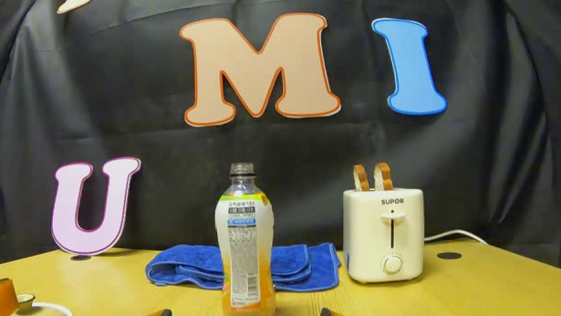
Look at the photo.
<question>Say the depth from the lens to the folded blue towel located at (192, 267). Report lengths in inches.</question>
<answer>I'd say 18.1 inches.</answer>
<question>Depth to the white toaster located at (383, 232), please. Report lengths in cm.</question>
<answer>41.9 centimeters from the camera.</answer>
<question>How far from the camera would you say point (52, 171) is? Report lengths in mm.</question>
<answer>Looks like 646 millimeters.</answer>
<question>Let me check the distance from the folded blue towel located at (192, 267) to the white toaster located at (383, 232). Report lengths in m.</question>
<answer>Best guess: 0.333 meters.</answer>
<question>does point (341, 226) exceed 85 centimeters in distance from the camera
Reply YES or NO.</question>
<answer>NO</answer>
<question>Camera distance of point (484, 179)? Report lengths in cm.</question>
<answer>Looks like 62.5 centimeters.</answer>
